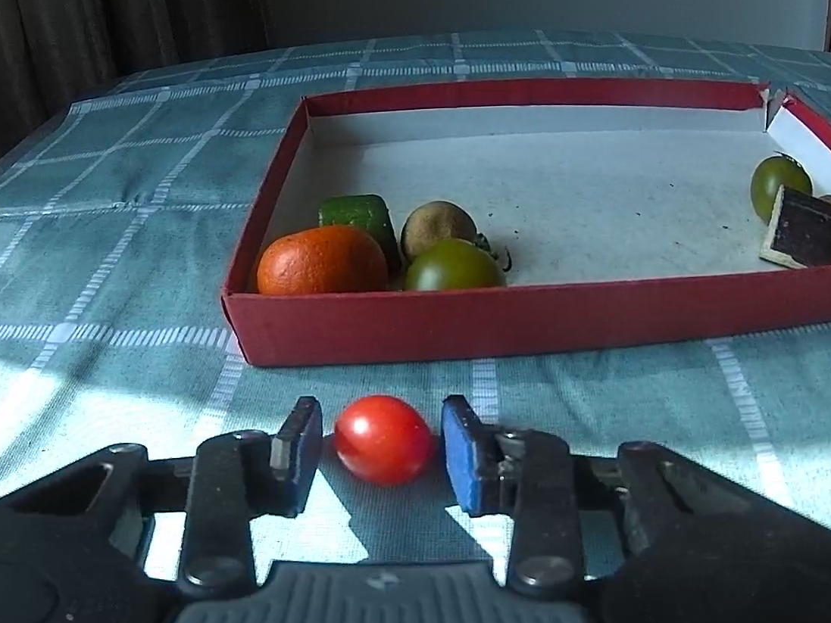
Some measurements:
When the red cherry tomato at column 383, row 437 is moved to the red box at column 586, row 315, does it go right or left in the photo? right
Does the red cherry tomato at column 383, row 437 measure less than 10 mm in width? nope
As seen in the frame, should the red box at column 586, row 315 be carried up or down to reach the red cherry tomato at column 383, row 437? down
